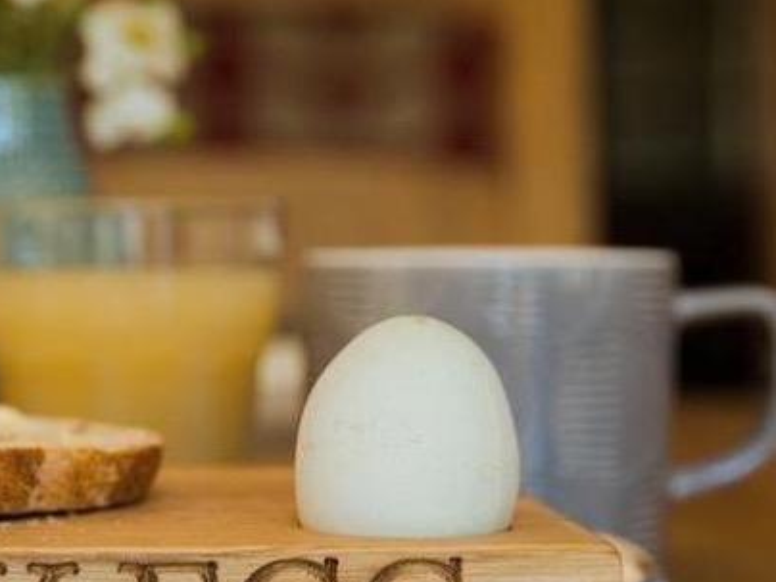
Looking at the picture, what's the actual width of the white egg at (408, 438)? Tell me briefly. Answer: That'd be about 2 in.
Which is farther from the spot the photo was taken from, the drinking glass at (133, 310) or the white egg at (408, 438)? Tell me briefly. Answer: It's the drinking glass.
